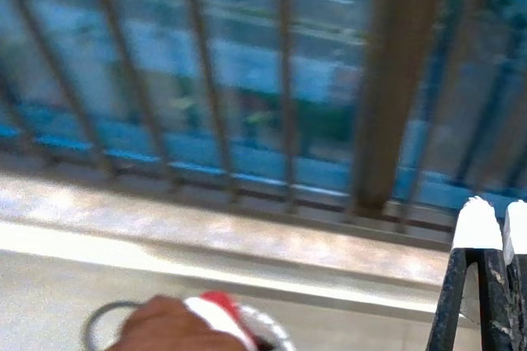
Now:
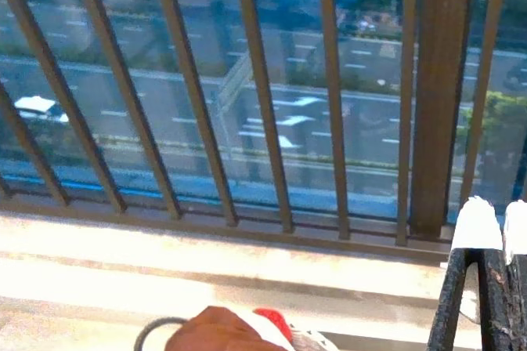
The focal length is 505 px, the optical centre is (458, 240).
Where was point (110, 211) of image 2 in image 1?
[35, 166]
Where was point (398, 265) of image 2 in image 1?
[344, 238]
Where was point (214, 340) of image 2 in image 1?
[167, 336]
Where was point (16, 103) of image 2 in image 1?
out of view
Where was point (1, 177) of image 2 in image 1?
out of view
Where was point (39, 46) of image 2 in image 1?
out of view
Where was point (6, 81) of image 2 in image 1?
out of view
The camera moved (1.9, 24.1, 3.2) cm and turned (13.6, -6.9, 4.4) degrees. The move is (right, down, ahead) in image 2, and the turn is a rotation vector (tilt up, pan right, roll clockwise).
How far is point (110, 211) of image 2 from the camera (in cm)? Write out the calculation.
In image 1: (35, 166)
Lens distortion: too large to triangulate
Depth by eye: about 116.6 cm
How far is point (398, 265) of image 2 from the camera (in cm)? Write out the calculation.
In image 1: (344, 238)
Lens distortion: small
Corrected for the turn = (344, 238) rotated by (-13.6, 6.9, -4.4) degrees = (409, 366)
Disparity in y = 366 - 265 = 101 px
Pixels from centre = 366 - 240 = 126 px
Depth = (focal length * move down - pixels from centre * move ahead) / disparity = (505 * 24.1 - 126 * 3.2) / 101 = (12170.5 - 403.2) / 101 = 11767.3 / 101 = 116.5 cm
